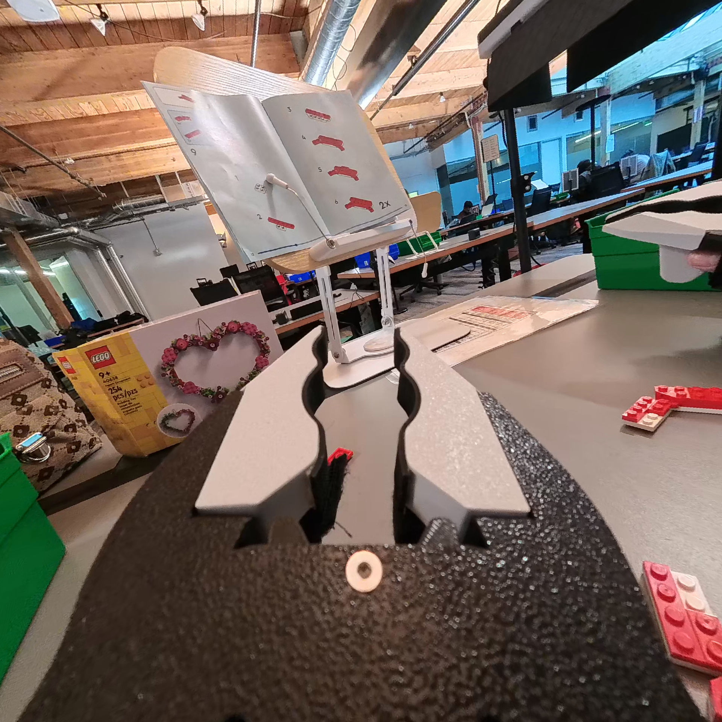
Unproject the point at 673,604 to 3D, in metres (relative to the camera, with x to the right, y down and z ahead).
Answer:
(0.116, 0.090, 0.113)

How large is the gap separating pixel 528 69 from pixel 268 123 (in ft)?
1.338

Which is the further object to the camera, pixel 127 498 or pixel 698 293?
pixel 698 293

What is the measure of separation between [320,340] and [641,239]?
0.929ft

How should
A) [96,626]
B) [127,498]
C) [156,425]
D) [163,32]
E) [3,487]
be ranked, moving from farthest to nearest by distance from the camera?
[163,32]
[156,425]
[127,498]
[3,487]
[96,626]

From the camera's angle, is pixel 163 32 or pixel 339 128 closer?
pixel 339 128

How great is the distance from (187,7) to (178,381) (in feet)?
14.811

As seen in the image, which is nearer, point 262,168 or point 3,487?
point 3,487

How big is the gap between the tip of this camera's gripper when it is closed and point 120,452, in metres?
0.394

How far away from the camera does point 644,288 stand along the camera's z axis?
0.405 m

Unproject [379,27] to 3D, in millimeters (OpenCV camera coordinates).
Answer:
(181, -3236, 2941)

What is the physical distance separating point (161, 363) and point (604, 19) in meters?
0.661

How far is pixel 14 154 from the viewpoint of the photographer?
388.4 centimetres

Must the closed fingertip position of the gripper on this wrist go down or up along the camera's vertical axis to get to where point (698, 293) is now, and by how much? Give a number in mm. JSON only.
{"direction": "up", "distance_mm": 64}

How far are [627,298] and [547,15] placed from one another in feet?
1.327

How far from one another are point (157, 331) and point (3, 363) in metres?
0.199

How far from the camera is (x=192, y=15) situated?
2.859 meters

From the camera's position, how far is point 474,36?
451.9cm

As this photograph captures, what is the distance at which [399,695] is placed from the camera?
1.50 inches

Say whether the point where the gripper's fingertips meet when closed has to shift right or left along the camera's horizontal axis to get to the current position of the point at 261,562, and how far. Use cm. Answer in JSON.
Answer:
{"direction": "left", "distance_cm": 1.7}

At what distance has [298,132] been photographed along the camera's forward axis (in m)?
0.352

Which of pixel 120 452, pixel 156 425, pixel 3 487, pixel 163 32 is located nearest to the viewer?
pixel 3 487

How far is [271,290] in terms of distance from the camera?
3.388 m

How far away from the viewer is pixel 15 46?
2.819 meters

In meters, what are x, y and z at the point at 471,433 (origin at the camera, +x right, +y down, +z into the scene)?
(0.029, 0.019, 0.080)

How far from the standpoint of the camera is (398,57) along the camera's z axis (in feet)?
10.374

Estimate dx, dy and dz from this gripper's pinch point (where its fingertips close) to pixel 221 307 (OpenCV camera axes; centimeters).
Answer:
(-15.5, -4.5, 18.5)
